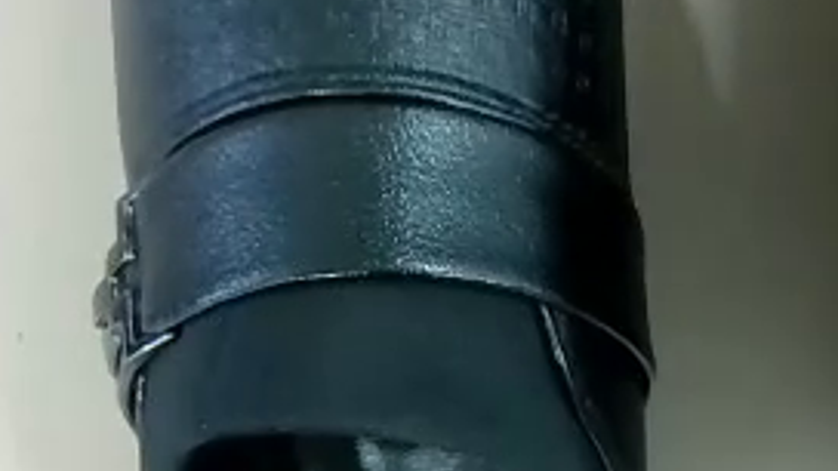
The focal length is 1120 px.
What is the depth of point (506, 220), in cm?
13.3
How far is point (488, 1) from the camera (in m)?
0.139
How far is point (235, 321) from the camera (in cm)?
12.9
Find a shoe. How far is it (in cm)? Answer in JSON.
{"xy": [377, 309], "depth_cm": 12.6}
